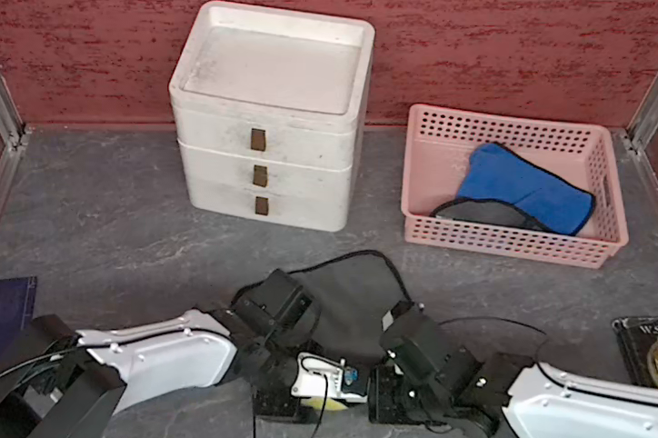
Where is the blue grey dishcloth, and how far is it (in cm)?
(500, 185), 114.1 cm
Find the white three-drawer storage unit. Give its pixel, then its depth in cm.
(270, 102), 92.7 cm
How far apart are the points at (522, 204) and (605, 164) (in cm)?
15.4
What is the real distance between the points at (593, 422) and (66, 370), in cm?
42.8
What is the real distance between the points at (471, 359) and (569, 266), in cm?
42.8
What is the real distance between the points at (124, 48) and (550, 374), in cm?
85.1
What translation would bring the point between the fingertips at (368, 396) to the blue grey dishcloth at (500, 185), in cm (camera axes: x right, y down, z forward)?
25.6, -28.4, 26.1
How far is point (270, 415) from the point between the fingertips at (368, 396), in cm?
15.2
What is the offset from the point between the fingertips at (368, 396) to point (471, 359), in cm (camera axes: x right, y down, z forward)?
8.9, -9.7, -18.4
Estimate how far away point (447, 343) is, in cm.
69.0
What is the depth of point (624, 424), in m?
0.52
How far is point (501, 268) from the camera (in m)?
1.07
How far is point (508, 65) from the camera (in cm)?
116.2
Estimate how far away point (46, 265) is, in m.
1.04
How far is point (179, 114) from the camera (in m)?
0.95
